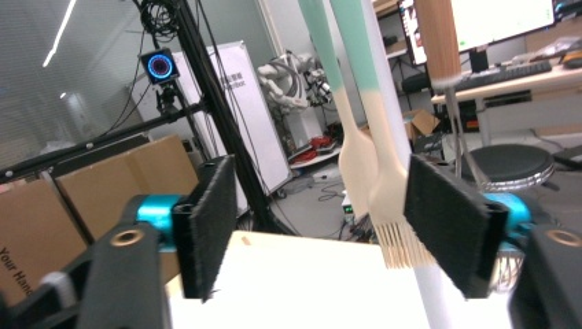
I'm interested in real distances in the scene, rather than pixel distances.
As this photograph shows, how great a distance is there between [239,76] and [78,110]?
1326 mm

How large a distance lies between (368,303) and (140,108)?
267.6cm

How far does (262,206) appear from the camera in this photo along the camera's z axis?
5.347ft

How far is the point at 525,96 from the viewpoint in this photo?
1585 mm

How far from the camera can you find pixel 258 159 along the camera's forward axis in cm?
252.4

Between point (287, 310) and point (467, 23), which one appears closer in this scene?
point (287, 310)

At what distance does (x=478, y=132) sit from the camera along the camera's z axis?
97.51 inches

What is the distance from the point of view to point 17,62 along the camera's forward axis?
215.8 cm

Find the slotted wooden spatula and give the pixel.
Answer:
(394, 206)

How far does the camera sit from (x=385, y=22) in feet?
9.242

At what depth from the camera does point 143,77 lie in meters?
2.558

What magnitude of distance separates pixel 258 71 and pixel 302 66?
0.566 metres

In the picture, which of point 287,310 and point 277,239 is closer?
point 287,310

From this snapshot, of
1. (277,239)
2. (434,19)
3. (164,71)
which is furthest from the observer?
(164,71)

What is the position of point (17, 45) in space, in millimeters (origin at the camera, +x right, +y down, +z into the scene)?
(-1997, -859, 2163)

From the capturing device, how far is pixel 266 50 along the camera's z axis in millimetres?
3452

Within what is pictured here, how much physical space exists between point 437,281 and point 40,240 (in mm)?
1977

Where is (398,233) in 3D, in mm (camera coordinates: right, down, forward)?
(69, 45, 192)
